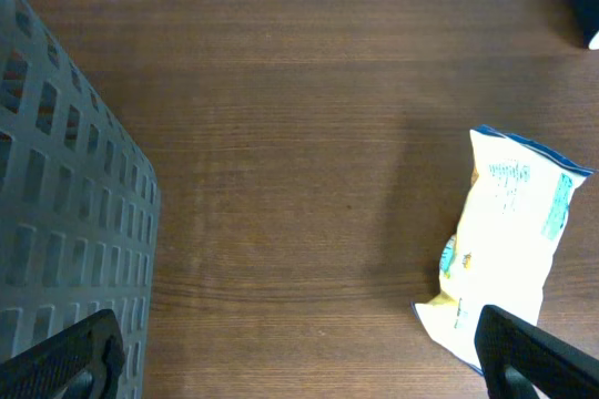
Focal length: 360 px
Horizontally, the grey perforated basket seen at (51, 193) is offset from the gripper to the left.
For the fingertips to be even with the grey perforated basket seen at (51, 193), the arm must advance 94 millimeters.
